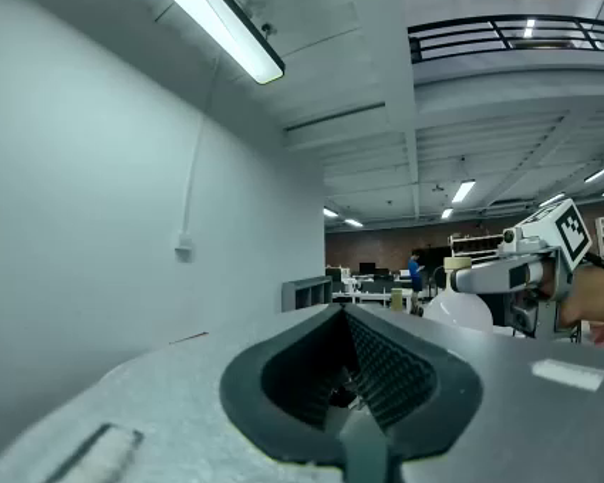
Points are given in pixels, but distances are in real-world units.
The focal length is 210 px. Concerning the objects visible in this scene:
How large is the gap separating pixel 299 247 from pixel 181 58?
6.594 ft

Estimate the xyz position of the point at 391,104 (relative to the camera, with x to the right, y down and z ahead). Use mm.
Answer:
(667, -1043, 1329)

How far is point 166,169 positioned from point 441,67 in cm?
214.3

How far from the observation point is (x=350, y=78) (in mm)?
1347

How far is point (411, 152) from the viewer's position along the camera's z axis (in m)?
2.161

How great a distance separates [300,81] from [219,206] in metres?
1.168

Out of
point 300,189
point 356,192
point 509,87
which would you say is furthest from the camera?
point 356,192

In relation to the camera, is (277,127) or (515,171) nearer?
(277,127)

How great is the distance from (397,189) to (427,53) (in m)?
2.580

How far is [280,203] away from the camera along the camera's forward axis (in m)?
2.112

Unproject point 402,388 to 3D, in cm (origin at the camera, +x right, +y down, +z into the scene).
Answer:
(3.5, 5.7, 6.9)

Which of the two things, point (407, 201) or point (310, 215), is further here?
point (407, 201)

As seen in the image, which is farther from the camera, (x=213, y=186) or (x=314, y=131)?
(x=314, y=131)

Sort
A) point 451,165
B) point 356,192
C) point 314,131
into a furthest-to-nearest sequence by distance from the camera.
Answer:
point 356,192, point 451,165, point 314,131

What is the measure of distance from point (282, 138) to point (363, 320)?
232.6 centimetres

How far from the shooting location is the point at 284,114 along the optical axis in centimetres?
187.8

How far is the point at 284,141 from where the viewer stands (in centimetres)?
217.4

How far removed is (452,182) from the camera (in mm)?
3189

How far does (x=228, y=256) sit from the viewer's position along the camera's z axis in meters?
1.542

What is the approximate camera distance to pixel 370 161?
284.8 cm

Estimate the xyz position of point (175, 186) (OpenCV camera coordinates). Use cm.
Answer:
(-75.3, -29.6, 117.7)

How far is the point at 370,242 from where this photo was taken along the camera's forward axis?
561.6cm

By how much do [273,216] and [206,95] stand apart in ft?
3.791
